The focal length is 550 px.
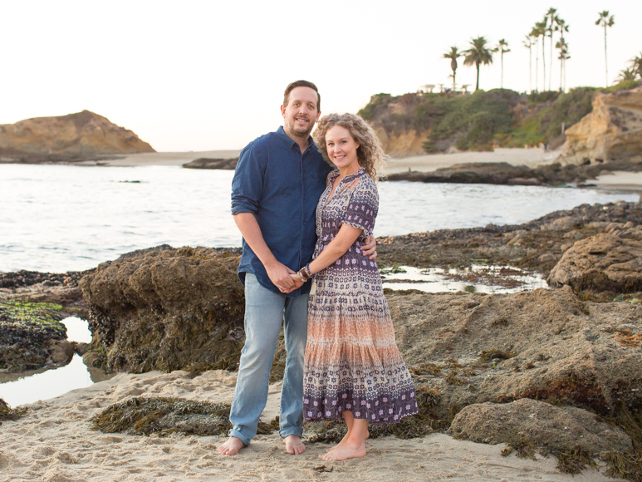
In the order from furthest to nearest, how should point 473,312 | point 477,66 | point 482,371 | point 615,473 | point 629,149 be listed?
point 477,66, point 629,149, point 473,312, point 482,371, point 615,473

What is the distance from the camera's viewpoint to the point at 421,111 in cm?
6773

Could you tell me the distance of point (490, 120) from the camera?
62940 mm

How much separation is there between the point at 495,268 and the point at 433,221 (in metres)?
10.7

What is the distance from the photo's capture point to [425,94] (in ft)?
246

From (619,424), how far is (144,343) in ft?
13.4

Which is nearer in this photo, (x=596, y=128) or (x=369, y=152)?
(x=369, y=152)

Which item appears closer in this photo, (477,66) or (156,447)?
(156,447)

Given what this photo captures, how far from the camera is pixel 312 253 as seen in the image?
3320 millimetres

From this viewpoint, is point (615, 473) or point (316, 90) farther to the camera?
point (316, 90)

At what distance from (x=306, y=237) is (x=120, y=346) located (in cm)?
311

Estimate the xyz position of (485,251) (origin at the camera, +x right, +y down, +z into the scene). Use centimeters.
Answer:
(332, 21, 1121)

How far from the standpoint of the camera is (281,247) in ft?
10.7

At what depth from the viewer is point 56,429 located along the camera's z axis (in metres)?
3.59

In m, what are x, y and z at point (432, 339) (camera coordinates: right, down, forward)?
(0.97, 0.86, 4.81)

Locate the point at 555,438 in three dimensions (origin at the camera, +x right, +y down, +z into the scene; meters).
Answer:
(1.31, 1.10, 3.11)

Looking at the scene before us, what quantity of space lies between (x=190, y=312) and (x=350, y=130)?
2.89 m

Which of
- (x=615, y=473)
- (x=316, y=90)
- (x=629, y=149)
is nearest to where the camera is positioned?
(x=615, y=473)

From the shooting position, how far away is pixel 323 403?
310 cm

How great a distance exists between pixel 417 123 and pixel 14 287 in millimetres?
63362

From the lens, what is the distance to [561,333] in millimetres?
4483

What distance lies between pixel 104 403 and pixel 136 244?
11.5 m

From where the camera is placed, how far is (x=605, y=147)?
40.4 meters
